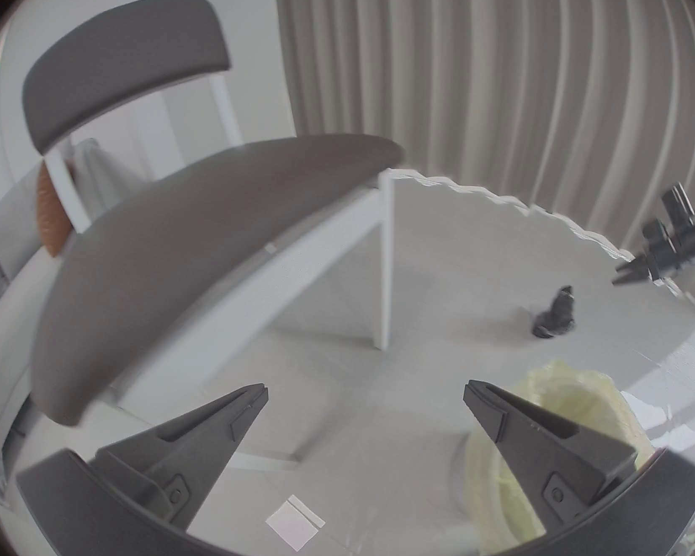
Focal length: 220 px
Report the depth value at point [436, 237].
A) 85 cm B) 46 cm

A

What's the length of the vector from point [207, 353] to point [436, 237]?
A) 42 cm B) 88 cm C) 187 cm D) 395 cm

B

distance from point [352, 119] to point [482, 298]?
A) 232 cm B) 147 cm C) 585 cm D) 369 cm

B

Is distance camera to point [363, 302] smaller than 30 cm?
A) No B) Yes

A

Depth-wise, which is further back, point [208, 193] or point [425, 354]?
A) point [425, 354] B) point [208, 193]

A

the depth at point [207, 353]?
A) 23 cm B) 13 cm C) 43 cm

B

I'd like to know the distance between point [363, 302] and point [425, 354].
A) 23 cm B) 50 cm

A

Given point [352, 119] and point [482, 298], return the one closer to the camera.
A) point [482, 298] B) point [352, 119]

A

